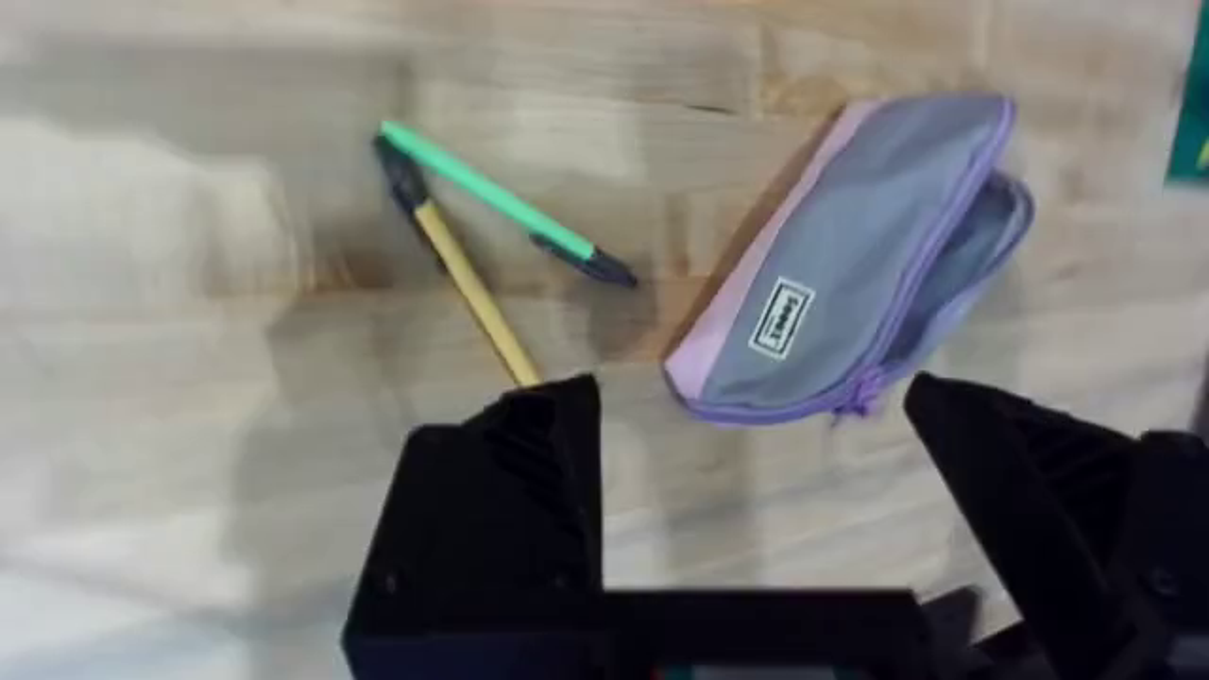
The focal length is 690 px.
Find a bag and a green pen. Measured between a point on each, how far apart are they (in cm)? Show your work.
Bag: at (849, 265), depth ≈ 35.8 cm
Green pen: at (482, 189), depth ≈ 31.2 cm
Offset in the image plane ≈ 18.5 cm
Depth offset = 35.8 - 31.2 = 4.6 cm
Distance = sqrt(offset in the image plane^2 + depth offset^2) = sqrt(18.5^2 + 4.6^2) = 19.1 cm
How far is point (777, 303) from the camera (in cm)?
36.2
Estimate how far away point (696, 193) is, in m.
0.380
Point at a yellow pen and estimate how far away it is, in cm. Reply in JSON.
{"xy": [473, 293], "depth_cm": 32.3}
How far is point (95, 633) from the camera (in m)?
0.278
